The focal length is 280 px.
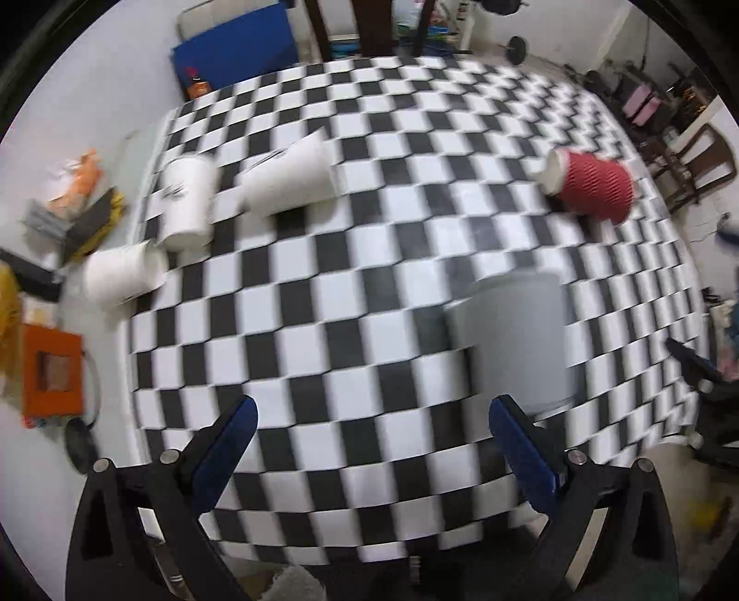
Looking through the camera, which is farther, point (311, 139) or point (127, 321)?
point (127, 321)

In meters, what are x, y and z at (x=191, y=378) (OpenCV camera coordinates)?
(-0.173, 0.063, 0.230)

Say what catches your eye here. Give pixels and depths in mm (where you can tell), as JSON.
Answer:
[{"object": "red cup", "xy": [596, 190], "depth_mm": 220}, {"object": "grey cup", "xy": [517, 338]}]

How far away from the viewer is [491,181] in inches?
10.73

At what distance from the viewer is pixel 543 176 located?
0.911 feet

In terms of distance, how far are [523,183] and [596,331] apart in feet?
0.618

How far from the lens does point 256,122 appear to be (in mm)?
294

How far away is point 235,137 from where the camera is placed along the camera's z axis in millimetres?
290

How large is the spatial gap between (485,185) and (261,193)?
0.757 ft

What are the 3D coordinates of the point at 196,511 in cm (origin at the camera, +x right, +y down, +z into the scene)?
(-4.9, 5.6, 5.4)

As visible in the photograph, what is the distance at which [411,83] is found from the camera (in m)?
0.310

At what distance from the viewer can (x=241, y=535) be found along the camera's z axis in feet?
0.645

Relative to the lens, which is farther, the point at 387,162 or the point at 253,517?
the point at 387,162

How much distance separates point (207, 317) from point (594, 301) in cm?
40.7

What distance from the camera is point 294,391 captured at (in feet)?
0.751

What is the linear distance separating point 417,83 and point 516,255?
0.958 feet

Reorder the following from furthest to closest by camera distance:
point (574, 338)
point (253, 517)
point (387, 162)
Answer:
1. point (387, 162)
2. point (574, 338)
3. point (253, 517)

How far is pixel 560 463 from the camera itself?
62 millimetres
